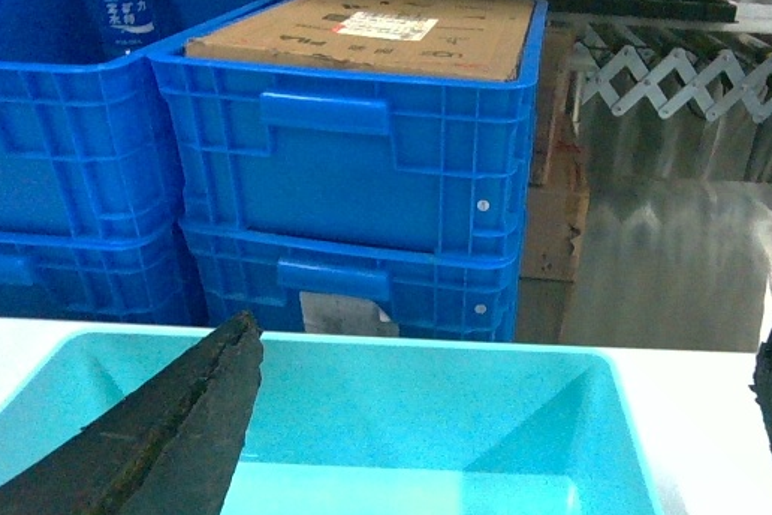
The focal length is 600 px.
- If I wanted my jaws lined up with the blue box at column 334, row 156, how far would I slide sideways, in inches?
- left by 4.5 in
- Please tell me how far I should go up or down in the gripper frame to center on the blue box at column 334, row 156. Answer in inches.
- down by 5.8 in
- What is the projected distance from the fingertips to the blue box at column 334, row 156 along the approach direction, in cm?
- 36.8 cm
